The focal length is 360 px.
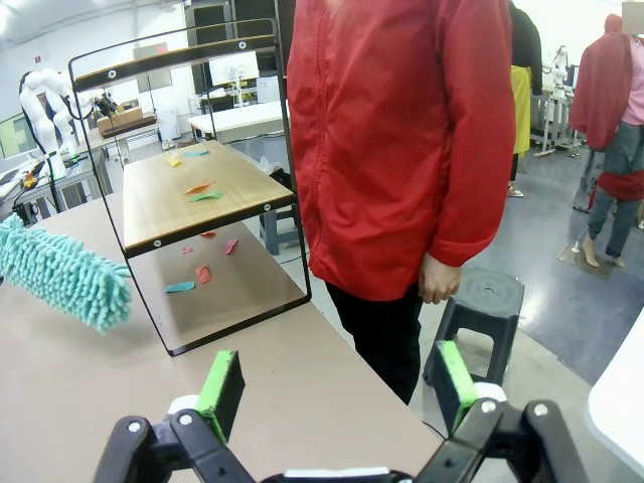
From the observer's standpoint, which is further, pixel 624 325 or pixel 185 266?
pixel 624 325

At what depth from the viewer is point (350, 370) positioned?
1.292ft

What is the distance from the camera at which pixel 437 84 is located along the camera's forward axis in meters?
0.435

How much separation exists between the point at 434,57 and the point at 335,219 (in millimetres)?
293

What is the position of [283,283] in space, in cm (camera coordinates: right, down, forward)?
(-6.1, 4.8, 55.1)

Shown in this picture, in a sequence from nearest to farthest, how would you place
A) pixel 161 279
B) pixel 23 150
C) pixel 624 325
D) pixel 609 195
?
pixel 161 279 < pixel 624 325 < pixel 609 195 < pixel 23 150

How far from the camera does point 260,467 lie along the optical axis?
296mm

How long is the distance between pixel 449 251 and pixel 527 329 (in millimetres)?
1259

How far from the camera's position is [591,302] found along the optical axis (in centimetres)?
152.0

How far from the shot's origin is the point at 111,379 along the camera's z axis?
39.0 centimetres

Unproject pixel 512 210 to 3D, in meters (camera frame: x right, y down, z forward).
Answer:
(1.462, -0.315, 2.519)

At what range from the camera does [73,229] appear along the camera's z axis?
80.0 cm

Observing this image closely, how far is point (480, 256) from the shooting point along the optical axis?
2029 millimetres

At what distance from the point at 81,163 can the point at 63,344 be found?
7.608 feet

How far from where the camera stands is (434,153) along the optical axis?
1.571 feet

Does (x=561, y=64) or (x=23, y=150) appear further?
(x=561, y=64)

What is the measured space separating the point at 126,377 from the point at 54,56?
257.33 inches
